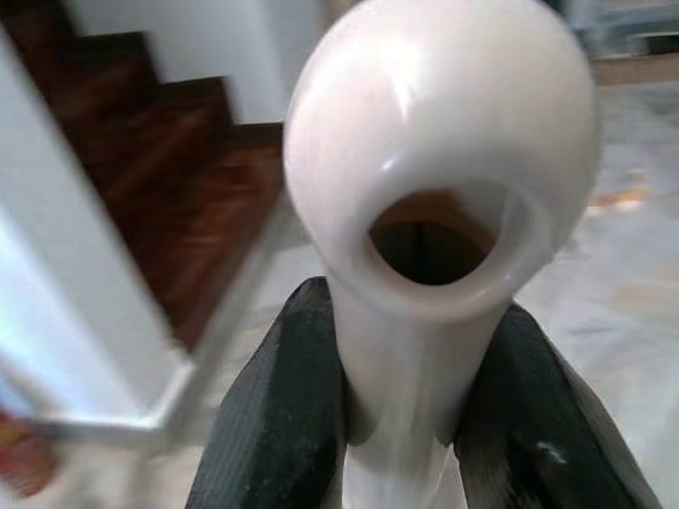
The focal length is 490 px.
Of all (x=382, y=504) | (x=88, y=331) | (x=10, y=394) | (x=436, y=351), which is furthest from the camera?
(x=10, y=394)

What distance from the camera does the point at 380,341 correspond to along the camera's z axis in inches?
2.28

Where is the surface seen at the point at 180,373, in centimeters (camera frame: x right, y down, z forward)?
(-32.1, 24.2, 99.6)

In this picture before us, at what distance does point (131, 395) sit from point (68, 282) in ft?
0.781

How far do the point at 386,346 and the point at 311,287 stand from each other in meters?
0.024

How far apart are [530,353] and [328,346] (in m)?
0.028

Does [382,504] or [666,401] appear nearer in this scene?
[382,504]

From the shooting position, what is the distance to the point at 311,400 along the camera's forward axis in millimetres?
60

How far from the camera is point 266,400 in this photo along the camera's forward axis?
0.198 feet

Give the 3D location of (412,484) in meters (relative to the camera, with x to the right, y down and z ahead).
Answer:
(0.013, 0.041, 0.086)

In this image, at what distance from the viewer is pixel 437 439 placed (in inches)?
2.93

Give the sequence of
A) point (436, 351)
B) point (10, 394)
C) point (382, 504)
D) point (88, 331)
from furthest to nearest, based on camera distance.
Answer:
point (10, 394)
point (88, 331)
point (382, 504)
point (436, 351)

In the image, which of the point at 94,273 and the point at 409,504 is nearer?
the point at 409,504

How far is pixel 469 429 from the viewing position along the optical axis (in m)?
0.069

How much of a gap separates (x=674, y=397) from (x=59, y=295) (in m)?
1.077

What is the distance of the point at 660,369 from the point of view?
35.90 inches

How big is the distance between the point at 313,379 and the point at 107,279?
874 mm

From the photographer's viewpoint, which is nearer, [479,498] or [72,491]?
[479,498]

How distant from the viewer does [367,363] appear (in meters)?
0.062

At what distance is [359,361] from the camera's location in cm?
6.3

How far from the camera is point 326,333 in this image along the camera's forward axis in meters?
0.069

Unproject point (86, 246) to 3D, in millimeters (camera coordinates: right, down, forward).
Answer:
(-413, -12, 815)

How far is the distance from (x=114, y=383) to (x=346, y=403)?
91.5 centimetres
